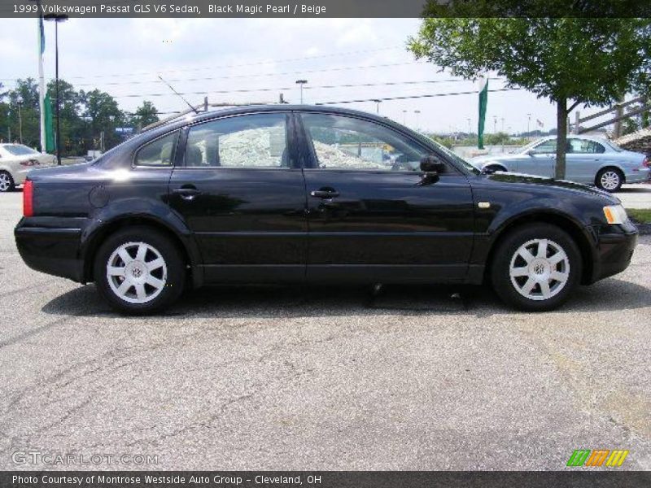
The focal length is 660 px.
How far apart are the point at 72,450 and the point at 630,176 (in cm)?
1666

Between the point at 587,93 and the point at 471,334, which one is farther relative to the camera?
the point at 587,93

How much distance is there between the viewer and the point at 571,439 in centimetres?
310

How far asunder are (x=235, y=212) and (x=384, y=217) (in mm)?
1144

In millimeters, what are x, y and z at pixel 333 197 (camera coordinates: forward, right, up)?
(5051, 59, 359)

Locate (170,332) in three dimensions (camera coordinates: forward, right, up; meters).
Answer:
(4.73, -1.11, -0.63)

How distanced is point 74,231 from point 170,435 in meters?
2.47

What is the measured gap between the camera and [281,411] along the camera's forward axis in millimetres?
3408

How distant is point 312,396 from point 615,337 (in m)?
2.28

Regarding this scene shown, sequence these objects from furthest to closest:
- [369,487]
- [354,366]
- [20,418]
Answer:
[354,366], [20,418], [369,487]

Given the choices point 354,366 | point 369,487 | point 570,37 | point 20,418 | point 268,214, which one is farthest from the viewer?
point 570,37

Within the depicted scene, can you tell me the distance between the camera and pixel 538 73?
906 centimetres

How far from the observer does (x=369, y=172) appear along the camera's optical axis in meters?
5.14

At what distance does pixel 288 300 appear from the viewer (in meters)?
5.61

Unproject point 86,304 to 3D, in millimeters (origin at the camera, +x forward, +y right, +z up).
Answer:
(5496, -1996, -507)

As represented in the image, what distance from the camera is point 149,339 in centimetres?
456

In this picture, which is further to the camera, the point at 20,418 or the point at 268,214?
the point at 268,214

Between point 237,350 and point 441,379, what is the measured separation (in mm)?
1347

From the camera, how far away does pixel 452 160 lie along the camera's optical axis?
5234mm

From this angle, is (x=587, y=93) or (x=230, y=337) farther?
(x=587, y=93)

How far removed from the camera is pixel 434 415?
11.0 feet

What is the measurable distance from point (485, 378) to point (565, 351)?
2.56 ft

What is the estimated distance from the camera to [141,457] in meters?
2.93
